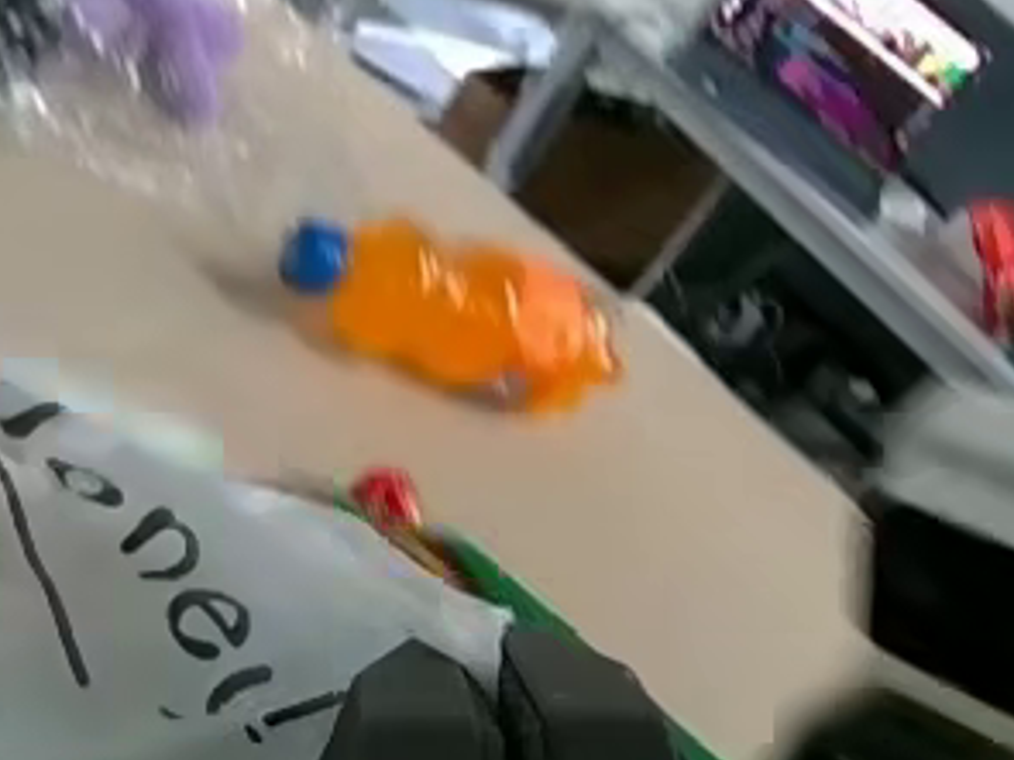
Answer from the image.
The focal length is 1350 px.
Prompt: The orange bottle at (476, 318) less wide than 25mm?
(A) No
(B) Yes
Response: (A) No

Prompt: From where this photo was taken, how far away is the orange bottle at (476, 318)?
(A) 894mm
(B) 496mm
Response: (B) 496mm

